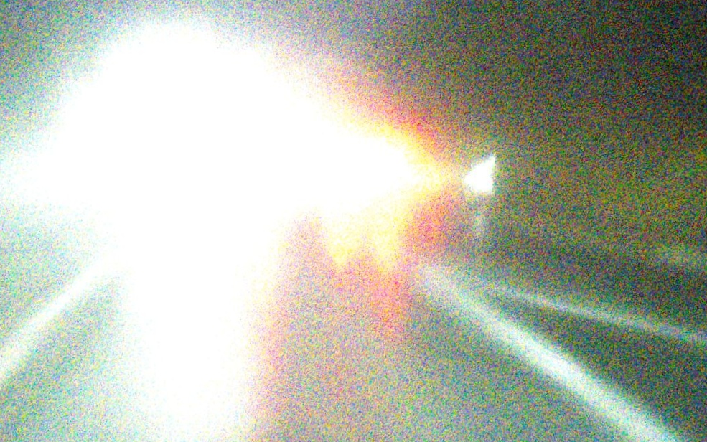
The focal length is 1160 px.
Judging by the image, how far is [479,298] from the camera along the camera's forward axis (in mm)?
10852

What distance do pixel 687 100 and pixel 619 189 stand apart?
3.90 metres

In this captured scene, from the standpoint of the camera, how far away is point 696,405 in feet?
20.8

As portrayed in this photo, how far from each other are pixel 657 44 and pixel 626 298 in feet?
81.0

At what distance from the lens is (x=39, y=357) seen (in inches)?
300

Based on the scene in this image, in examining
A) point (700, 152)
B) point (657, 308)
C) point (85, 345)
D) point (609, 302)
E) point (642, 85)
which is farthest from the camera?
point (642, 85)

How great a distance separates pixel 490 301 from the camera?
34.6 feet

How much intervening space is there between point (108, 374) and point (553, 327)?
3.47m

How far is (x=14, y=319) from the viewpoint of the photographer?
9.03m

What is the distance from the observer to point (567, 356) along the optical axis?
800cm

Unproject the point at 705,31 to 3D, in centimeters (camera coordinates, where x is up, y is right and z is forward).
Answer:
(554, 1077, 3577)

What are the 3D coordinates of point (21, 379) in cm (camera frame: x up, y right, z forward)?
(-89, -197, 684)

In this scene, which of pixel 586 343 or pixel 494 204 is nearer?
pixel 586 343

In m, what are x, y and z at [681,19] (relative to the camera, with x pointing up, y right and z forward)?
(5.87, 10.02, 35.65)

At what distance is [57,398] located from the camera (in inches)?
261

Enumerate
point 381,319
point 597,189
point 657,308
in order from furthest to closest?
point 597,189, point 657,308, point 381,319

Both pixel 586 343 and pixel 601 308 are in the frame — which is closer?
pixel 586 343

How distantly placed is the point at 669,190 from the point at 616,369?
21.3 m

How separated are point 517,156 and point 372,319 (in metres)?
24.4

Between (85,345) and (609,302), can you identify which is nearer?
(85,345)

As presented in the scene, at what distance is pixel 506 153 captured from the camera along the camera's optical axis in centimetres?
3297

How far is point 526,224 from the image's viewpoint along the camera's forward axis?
108ft

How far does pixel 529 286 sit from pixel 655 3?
24744mm
